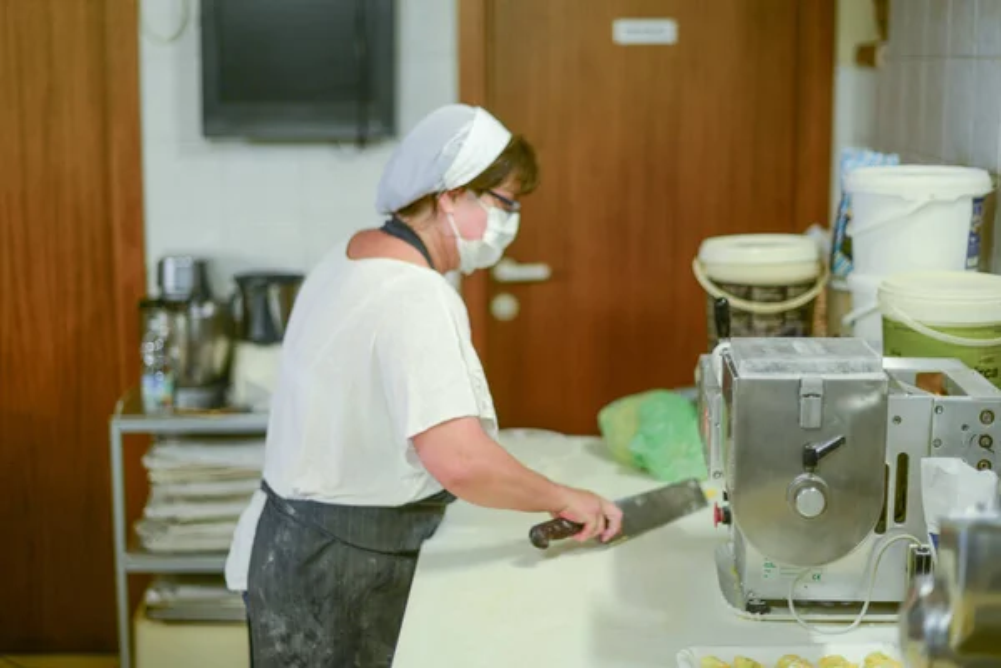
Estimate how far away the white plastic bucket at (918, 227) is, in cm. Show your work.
Edge pixels: (844, 187), (992, 187)
Real size ≈ 24.8 cm
Size in pixels = 992 − 844 = 148 px
Focal length ≈ 1440 px
Depth = focal length × real size / size in pixels = 1440 × 24.8 / 148 = 241.3 cm
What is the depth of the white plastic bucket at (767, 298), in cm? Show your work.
Edge pixels: (694, 277), (827, 277)
Real size ≈ 25.3 cm
Size in pixels = 827 − 694 = 133 px
Depth = focal length × real size / size in pixels = 1440 × 25.3 / 133 = 273.9 cm
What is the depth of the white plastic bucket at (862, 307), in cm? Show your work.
Edge pixels: (878, 274), (877, 351)
Real size ≈ 13.3 cm
Size in pixels = √((878 − 877)² + (351 − 274)²) = 77 px
Depth = focal length × real size / size in pixels = 1440 × 13.3 / 77 = 248.7 cm
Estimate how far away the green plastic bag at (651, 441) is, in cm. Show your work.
Edge pixels: (601, 436), (700, 436)
Real size ≈ 19.1 cm
Size in pixels = 700 − 601 = 99 px
Depth = focal length × real size / size in pixels = 1440 × 19.1 / 99 = 277.8 cm
